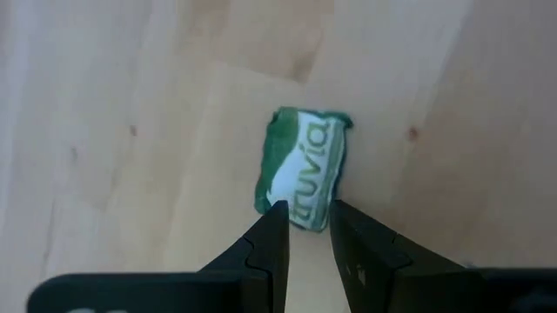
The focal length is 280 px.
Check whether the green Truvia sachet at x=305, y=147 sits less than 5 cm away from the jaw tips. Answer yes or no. yes
